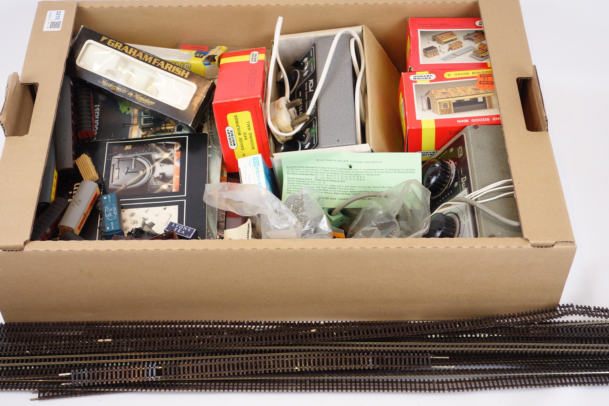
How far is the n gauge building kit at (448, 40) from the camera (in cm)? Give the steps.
Endpoints: (406, 44), (486, 44)
Physical size ~ 10.0 cm
Size in pixels = 486 - 406 = 80 px
Focal length ~ 1080 px
Distance = focal length * physical size / size in pixels = 1080 * 10.0 / 80 = 135.0 cm
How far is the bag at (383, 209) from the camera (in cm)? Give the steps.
Endpoints: (349, 225), (429, 225)
Physical size ~ 8.5 cm
Size in pixels = 429 - 349 = 80 px
Distance = focal length * physical size / size in pixels = 1080 * 8.5 / 80 = 114.8 cm
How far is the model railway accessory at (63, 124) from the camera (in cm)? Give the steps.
Endpoints: (64, 75), (65, 172)
Physical size ~ 11.2 cm
Size in pixels = sqrt((65 - 64)**2 + (172 - 75)**2) = 97 px
Distance = focal length * physical size / size in pixels = 1080 * 11.2 / 97 = 124.7 cm
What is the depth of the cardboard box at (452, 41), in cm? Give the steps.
Endpoints: (406, 49), (488, 48)
Physical size ~ 10.2 cm
Size in pixels = sqrt((488 - 406)**2 + (49 - 48)**2) = 82 px
Distance = focal length * physical size / size in pixels = 1080 * 10.2 / 82 = 134.3 cm
